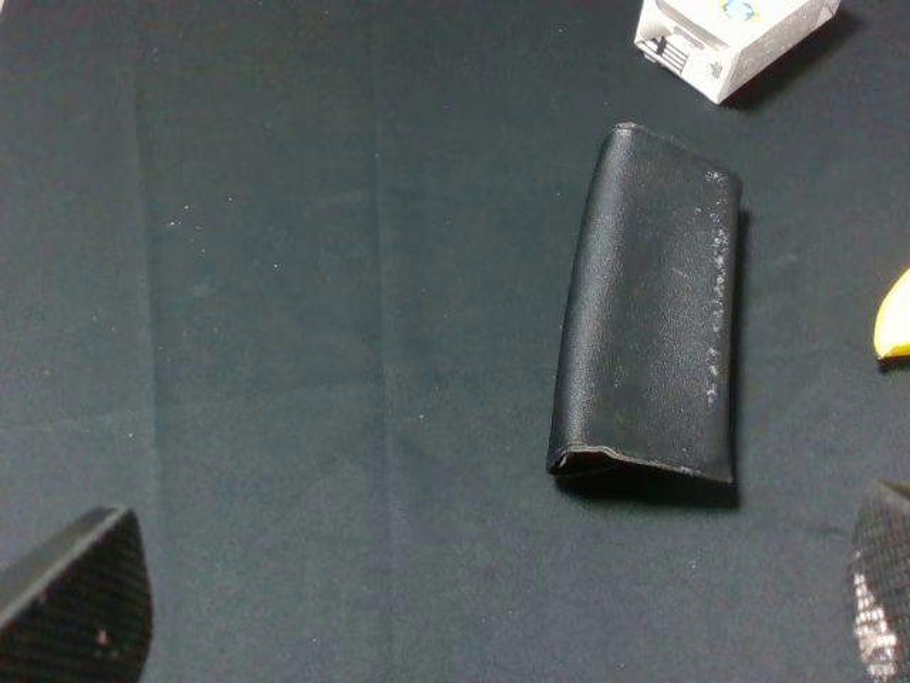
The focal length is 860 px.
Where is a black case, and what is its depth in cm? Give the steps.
Location: (643, 380)
Endpoints: (569, 298), (731, 304)
Apparent size = √((731 - 569)² + (304 - 298)²) = 162 px
True size ≈ 7.4 cm
Distance = focal length × true size / apparent size = 860 × 7.4 / 162 = 39.3 cm
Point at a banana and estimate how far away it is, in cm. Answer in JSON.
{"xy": [886, 323], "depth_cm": 38.7}
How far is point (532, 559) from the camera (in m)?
0.355
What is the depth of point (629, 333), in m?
0.366
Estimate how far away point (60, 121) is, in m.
0.477
